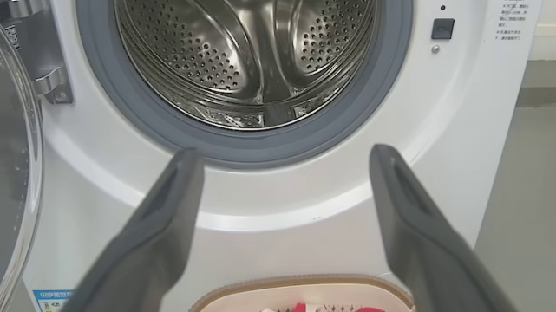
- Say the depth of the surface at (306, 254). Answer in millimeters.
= 547
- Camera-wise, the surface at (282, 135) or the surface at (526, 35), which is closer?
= surface at (526, 35)
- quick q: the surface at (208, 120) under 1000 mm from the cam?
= yes
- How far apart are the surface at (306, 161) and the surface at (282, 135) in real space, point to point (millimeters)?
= 42
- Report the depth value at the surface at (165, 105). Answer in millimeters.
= 466
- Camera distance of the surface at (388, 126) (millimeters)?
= 470
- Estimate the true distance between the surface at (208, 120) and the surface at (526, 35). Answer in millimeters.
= 336
